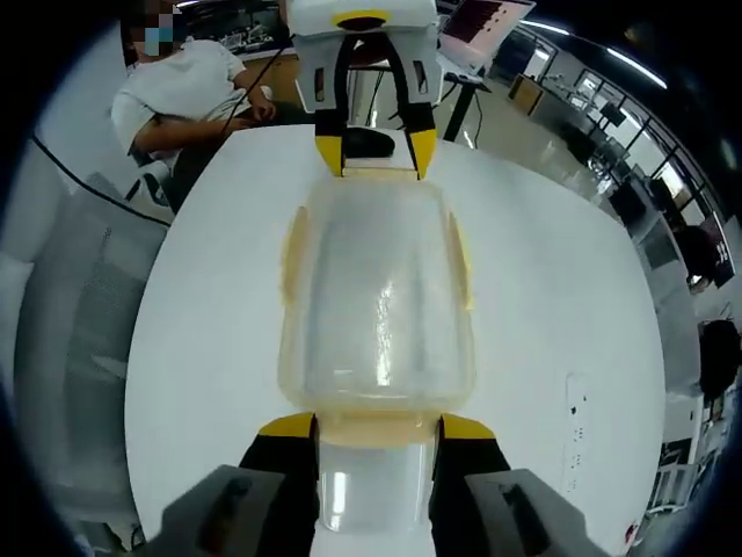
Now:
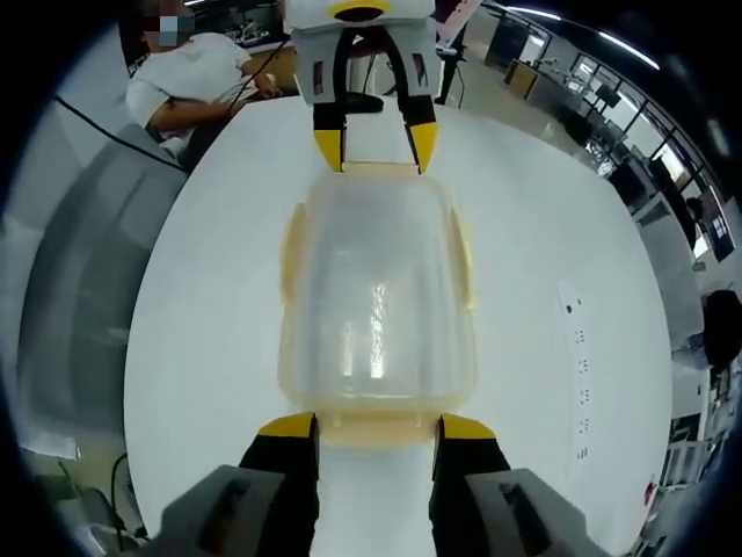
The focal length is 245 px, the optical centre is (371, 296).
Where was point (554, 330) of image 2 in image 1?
[555, 434]
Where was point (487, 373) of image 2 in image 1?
hidden
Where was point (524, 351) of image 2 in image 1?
[522, 462]
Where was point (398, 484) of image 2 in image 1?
out of view
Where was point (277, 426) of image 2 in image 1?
on the gripper
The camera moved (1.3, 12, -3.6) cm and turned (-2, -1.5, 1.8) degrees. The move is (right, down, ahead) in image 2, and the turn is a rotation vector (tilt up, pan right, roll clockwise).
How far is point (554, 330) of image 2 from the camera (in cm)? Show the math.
Same point in image 1: (555, 434)
Lens distortion: too large to triangulate
Depth ~ 24.9 cm
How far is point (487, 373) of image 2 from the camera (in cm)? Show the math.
Same point in image 1: hidden, so can't triangulate
Depth ~ 22.4 cm
